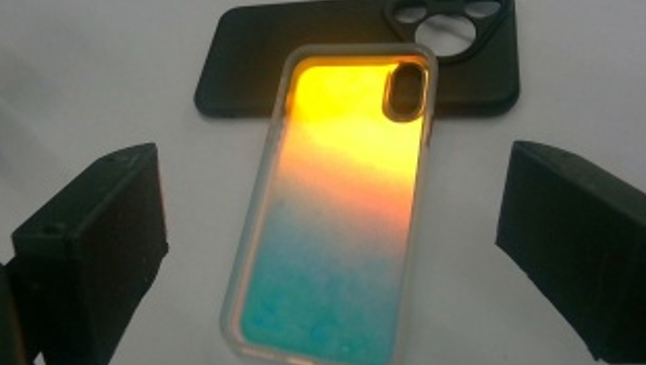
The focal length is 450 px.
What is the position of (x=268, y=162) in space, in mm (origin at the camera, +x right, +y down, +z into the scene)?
(-27, -10, 225)

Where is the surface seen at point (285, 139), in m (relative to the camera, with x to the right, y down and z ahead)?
(-0.019, -0.022, 0.228)

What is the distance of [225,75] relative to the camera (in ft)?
0.808

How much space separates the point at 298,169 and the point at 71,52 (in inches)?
7.84

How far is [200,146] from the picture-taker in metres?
0.239

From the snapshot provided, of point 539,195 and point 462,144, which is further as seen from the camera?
point 462,144

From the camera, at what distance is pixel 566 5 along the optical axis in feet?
0.762

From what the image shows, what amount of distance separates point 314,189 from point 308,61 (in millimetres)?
71

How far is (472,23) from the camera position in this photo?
0.745ft

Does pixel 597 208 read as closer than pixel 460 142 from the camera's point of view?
Yes

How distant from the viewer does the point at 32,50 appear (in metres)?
0.313

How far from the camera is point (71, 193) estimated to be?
76 mm

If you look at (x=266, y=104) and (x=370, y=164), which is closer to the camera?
(x=370, y=164)

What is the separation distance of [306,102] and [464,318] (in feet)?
0.418

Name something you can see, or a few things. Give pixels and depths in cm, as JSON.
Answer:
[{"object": "black case", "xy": [300, 30], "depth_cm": 25.0}, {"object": "gradient case", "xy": [339, 210], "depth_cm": 20.5}]

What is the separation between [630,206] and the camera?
0.073 m

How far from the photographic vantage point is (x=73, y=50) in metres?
0.303

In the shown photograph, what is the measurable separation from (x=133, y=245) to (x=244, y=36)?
0.199m
